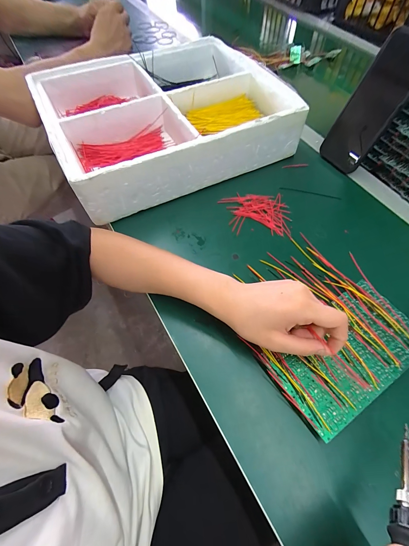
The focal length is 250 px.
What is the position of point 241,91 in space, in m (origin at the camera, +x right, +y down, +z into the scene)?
(0.074, -0.338, 0.506)

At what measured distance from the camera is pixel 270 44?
1091 mm

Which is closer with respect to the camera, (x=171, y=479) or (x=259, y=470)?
(x=259, y=470)

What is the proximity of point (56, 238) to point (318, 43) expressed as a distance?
3.794 feet

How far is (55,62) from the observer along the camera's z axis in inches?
20.71

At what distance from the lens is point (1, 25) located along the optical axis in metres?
0.83

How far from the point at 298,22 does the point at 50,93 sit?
0.87 m

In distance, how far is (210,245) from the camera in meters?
0.36

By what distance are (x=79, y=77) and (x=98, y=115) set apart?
0.14 metres

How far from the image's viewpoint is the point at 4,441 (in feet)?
0.57

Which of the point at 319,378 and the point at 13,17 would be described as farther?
the point at 13,17

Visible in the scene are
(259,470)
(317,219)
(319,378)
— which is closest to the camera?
(259,470)

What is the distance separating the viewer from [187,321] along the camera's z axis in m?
0.30

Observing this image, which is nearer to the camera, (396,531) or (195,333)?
(396,531)

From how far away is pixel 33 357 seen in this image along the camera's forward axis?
23.9 cm

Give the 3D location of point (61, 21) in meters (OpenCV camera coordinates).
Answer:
(-0.398, -0.698, 0.804)

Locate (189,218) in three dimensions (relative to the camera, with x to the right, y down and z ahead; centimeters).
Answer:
(-2.0, -7.9, 39.4)

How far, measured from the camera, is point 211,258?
1.166 feet

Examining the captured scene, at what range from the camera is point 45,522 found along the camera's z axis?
6.64 inches

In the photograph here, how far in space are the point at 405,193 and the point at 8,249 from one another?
1.803ft

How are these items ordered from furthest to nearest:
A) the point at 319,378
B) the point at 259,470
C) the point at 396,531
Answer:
the point at 319,378 → the point at 259,470 → the point at 396,531

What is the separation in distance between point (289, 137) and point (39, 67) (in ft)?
1.58

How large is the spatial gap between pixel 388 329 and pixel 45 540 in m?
0.37
